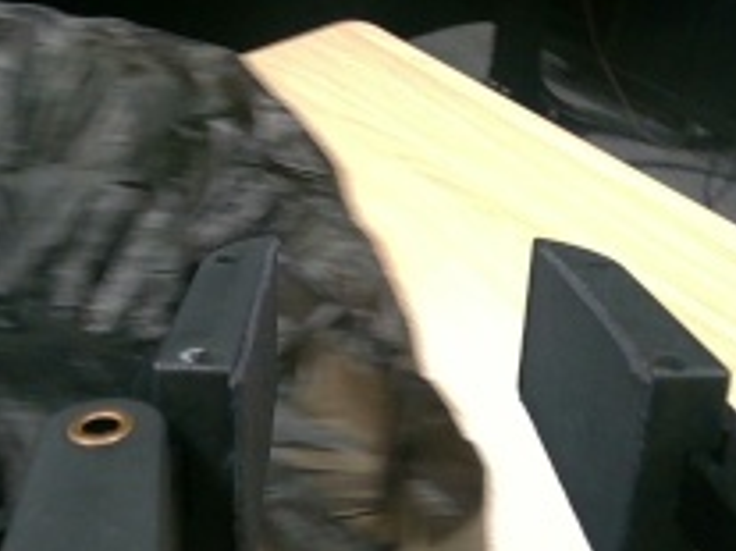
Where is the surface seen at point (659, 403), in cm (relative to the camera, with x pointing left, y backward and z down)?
(-2.6, -7.2, 1.1)

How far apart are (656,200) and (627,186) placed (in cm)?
2.1

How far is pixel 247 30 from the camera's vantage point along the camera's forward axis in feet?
4.61

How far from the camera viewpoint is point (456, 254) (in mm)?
470

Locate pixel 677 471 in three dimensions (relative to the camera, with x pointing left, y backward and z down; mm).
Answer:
(-29, -74, 18)

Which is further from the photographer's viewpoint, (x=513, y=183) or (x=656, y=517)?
(x=513, y=183)

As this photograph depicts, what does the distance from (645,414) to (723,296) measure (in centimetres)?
41.0

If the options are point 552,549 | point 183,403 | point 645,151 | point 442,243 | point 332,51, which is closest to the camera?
point 183,403

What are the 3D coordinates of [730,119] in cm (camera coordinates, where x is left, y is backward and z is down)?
(-77.1, -167.2, -33.5)

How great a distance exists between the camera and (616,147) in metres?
1.77

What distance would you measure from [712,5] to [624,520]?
66.84 inches

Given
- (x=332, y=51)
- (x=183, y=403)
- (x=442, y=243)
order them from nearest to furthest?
(x=183, y=403) < (x=442, y=243) < (x=332, y=51)

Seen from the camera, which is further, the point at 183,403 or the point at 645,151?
the point at 645,151

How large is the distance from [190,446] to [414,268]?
1.298 feet

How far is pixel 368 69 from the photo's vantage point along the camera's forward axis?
0.64 m

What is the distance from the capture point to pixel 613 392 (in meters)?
0.08

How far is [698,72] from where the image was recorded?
164.1 cm

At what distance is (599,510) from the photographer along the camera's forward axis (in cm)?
8.3

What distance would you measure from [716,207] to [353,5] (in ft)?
2.81

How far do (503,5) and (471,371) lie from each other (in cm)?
144.6

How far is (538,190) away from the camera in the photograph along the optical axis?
516mm

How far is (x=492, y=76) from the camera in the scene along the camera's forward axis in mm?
1786
